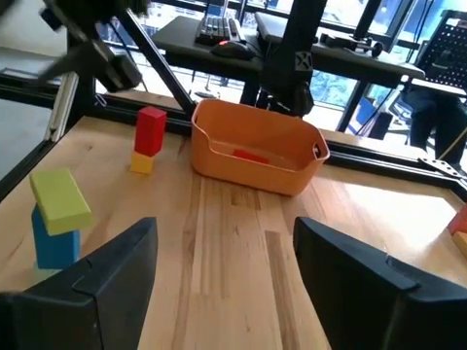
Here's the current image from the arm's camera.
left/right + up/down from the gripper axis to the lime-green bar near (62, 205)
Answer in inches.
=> It's 4.3 in to the left and 1.7 in down in the gripper's frame.
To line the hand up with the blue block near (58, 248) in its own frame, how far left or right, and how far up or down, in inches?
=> To line the gripper up with the blue block near (58, 248) in its own frame, it should move 4.9 in to the left and 3.4 in down.
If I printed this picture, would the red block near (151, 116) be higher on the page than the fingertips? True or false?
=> True.
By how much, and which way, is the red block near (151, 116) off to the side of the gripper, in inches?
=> Probably 3.0 in to the left.
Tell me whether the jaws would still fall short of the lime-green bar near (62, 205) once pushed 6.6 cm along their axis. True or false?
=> True.
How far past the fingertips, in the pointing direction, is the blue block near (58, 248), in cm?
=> The blue block near (58, 248) is 11.9 cm ahead.
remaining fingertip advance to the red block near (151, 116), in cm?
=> About 32.5 cm along the axis.
